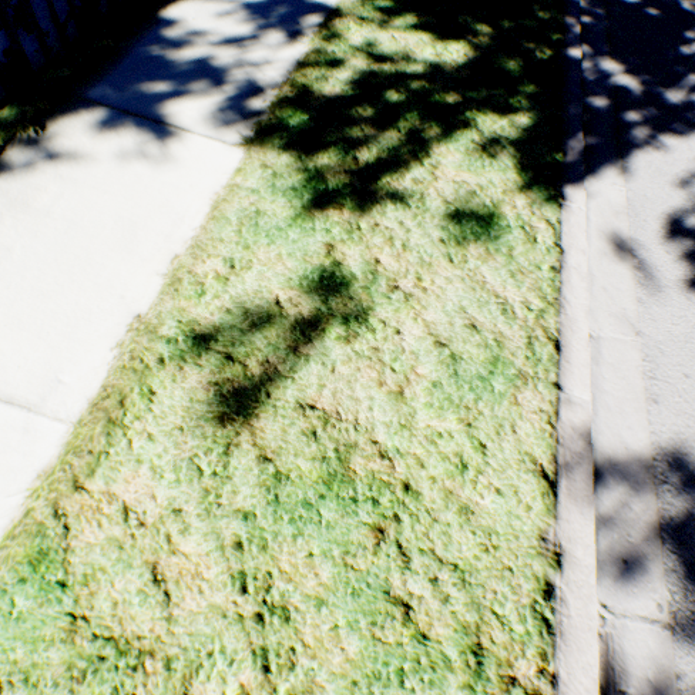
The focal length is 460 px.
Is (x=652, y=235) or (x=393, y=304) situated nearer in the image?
(x=393, y=304)

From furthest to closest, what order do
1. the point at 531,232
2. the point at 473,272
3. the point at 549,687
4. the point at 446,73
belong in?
the point at 446,73, the point at 531,232, the point at 473,272, the point at 549,687

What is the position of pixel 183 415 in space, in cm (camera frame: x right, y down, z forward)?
(-67, 27, 187)

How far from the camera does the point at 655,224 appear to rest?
3.03 metres

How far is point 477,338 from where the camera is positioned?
2257mm

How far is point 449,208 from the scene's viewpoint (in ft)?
8.66

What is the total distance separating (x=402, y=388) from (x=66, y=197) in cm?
196

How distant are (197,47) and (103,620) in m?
3.34

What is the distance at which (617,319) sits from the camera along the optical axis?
2.60 metres

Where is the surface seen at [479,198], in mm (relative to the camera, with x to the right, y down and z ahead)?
(801, -916, 2718)

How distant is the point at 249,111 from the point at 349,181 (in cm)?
84

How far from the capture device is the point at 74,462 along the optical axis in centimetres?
173

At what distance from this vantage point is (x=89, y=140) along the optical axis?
247 centimetres

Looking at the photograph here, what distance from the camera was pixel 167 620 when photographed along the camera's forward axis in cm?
157

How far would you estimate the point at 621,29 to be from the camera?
4323 mm

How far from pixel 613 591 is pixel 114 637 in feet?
6.11

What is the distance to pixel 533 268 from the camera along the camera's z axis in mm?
2522

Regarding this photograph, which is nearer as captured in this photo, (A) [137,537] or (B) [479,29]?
(A) [137,537]

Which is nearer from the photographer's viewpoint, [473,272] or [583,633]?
[583,633]

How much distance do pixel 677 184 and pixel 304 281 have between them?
293 centimetres

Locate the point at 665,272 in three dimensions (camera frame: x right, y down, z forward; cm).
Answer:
(197, -48, 283)

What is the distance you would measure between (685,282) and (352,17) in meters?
3.13

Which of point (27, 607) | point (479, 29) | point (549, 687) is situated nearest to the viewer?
point (27, 607)
